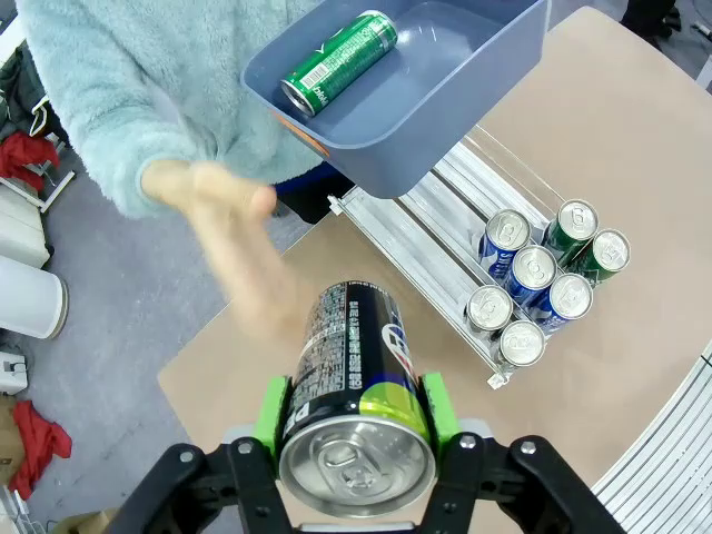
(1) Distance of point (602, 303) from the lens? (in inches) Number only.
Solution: 20.2
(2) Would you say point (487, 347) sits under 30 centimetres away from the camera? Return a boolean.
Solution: false
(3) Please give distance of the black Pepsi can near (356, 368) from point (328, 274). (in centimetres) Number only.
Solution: 49.4
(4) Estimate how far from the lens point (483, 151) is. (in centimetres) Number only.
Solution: 61.4
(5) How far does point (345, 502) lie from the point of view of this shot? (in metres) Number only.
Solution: 0.118
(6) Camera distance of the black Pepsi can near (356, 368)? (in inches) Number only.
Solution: 5.1
